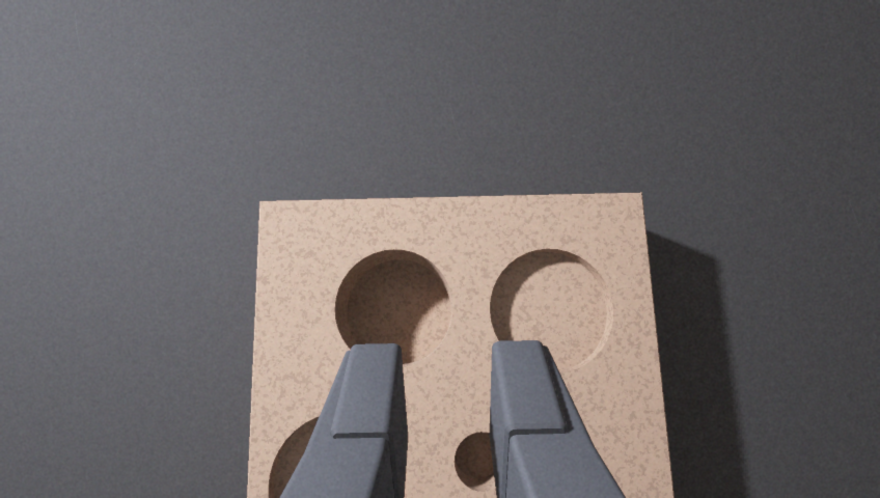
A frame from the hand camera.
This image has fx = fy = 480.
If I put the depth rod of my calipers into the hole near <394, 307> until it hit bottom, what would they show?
23 mm
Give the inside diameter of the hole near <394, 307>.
40 mm
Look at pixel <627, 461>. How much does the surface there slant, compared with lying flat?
0°
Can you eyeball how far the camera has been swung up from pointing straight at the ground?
10°
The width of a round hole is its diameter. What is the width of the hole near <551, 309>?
42 mm
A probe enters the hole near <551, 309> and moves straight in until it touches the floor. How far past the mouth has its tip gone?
6 mm
